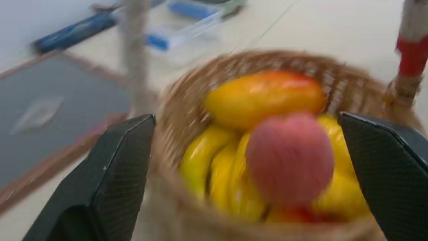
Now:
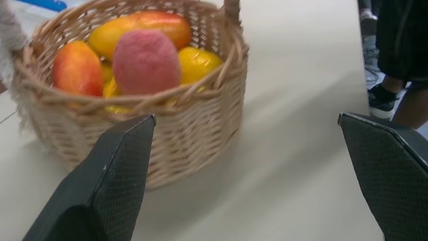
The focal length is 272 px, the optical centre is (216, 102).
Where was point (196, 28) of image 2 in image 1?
[328, 90]
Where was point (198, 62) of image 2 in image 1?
[341, 143]
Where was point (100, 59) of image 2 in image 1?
[222, 123]
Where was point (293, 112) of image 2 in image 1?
out of view
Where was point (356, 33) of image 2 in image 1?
out of view
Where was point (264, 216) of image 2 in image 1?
out of view
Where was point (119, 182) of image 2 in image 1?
on the gripper
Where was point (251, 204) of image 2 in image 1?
out of view
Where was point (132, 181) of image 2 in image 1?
on the gripper
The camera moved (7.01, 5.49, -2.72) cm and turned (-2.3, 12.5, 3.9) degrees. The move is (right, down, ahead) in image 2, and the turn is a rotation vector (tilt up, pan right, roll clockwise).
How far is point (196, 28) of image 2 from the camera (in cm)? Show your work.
Same point in image 1: (328, 90)
Lens distortion: small
Corrected for the turn = (328, 90) rotated by (2.3, -12.5, -3.9) degrees = (262, 75)
Disparity in x = 262 - 196 = 66 px
Pixels from centre = 262 - 216 = 46 px
Depth = (focal length · move right - pixels from centre · move ahead) / disparity = (272 · 7.01 - 46 · (-2.72)) / 66 = (1906.72 - (-125.12)) / 66 = 2031.84 / 66 = 30.8 cm
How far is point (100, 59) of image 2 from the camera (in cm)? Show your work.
Same point in image 1: (222, 123)
Lens distortion: small
Corrected for the turn = (222, 123) rotated by (2.3, -12.5, -3.9) degrees = (163, 114)
Disparity in x = 163 - 100 = 63 px
Pixels from centre = 163 - 216 = -53 px
Depth = (focal length · move right - pixels from centre · move ahead) / disparity = (272 · 7.01 - (-53) · (-2.72)) / 63 = (1906.72 - 144.16) / 63 = 1762.56 / 63 = 28.0 cm
